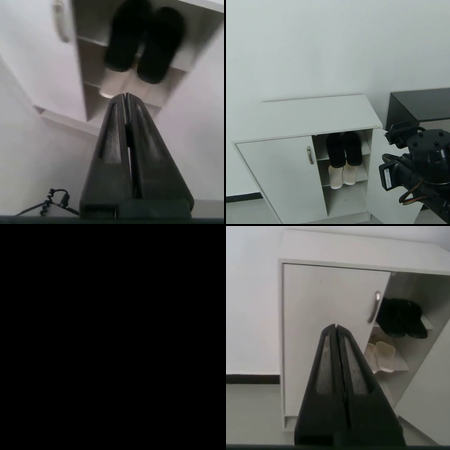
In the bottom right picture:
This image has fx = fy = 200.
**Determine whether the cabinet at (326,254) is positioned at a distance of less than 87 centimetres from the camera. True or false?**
True.

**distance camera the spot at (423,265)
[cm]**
Estimated at 46.3 centimetres.

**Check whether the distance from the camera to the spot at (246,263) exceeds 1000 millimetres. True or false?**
False.

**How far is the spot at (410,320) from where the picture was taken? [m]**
The camera is 0.621 metres from the spot at (410,320).

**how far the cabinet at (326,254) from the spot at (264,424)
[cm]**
It's about 71.9 centimetres.

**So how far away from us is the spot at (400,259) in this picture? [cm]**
47.0 centimetres, roughly.

